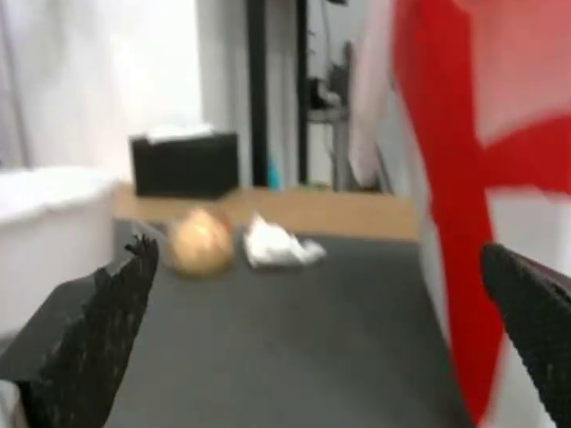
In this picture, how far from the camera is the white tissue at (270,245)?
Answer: Roughly 47.6 centimetres.
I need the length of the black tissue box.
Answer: I'd say 22.1 centimetres.
